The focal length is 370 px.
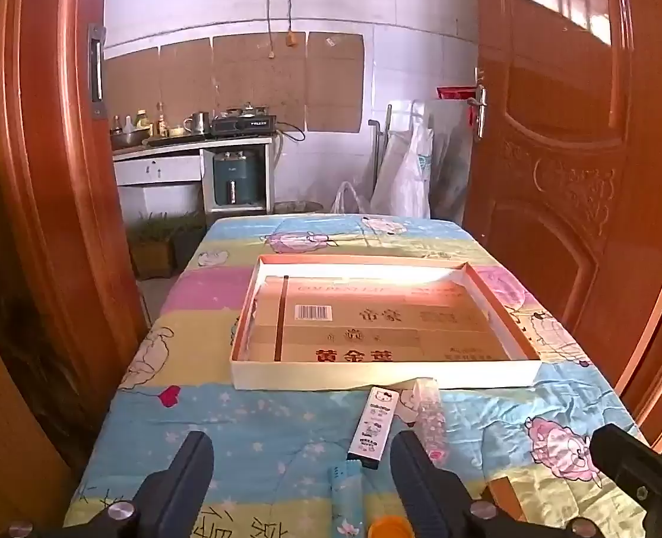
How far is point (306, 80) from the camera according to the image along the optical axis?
79.43 inches

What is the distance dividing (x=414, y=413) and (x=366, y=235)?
0.437m

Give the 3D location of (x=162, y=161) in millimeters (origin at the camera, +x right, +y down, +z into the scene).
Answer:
(-810, -571, 1630)

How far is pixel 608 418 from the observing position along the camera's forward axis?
280 millimetres

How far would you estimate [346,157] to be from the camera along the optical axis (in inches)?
87.00

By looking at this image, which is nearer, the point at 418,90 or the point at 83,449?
the point at 83,449

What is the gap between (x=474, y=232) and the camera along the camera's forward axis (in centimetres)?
118.4

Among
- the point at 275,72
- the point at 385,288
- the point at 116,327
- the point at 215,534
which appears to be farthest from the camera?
the point at 275,72

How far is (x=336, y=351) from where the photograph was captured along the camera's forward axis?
35.8 cm

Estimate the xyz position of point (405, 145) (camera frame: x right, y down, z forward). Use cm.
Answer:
(33.9, -57.2, 158.5)

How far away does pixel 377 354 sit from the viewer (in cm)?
35.7

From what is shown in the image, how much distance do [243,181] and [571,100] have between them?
1.559 m

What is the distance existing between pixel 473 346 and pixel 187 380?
0.301 metres

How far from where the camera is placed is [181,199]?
1994 millimetres

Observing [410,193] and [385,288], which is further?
[410,193]

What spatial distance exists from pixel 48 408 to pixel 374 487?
0.257 meters

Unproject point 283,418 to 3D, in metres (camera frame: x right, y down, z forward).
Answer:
(-0.038, 0.121, 0.278)

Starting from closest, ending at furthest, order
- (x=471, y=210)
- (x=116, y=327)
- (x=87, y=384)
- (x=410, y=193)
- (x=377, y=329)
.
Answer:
(x=87, y=384) < (x=116, y=327) < (x=377, y=329) < (x=471, y=210) < (x=410, y=193)

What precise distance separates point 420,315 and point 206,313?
0.255 meters

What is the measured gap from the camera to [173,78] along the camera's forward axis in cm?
190.8

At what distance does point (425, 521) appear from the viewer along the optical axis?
6.9 cm

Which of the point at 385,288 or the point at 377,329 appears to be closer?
the point at 377,329

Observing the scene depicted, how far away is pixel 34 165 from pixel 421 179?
154.2cm
